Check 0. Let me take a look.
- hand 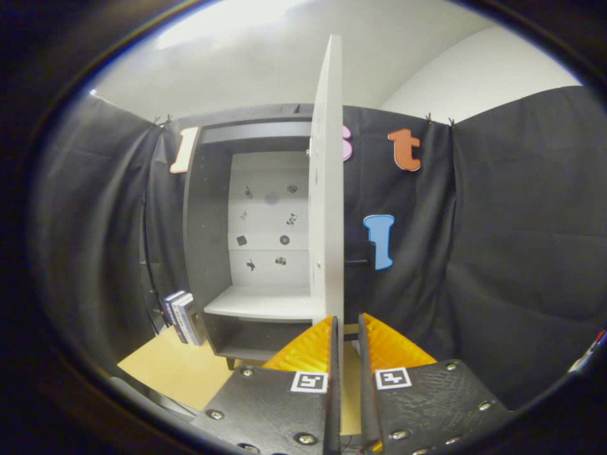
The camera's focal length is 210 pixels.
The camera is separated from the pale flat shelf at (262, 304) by 23 centimeters.
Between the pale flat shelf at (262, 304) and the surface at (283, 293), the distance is 5 centimeters.
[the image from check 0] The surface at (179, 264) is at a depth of 37 centimeters.
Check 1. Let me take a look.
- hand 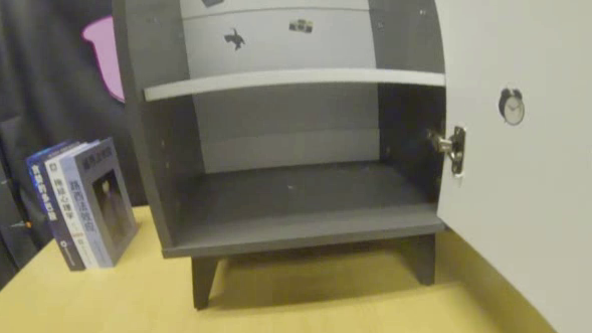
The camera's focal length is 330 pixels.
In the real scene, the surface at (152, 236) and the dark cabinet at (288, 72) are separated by 21 centimeters, point to point.
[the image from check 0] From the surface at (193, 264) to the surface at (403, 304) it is 41 centimeters.
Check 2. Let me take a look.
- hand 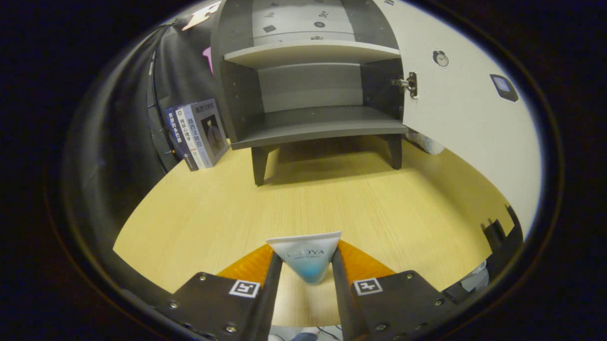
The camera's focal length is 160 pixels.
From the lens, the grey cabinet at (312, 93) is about 19 centimeters away.
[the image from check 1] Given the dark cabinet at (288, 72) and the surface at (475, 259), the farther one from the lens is the surface at (475, 259).
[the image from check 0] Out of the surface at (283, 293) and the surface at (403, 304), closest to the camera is the surface at (283, 293).
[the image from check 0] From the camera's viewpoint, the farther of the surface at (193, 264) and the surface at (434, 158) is the surface at (434, 158).
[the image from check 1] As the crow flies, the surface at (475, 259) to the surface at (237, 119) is 20 centimeters.
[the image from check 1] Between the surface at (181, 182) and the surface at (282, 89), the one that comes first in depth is the surface at (181, 182).
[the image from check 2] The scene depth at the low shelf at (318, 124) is 12 centimeters.
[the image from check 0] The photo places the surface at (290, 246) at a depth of 31 centimeters.
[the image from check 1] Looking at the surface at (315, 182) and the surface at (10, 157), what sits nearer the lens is the surface at (315, 182).
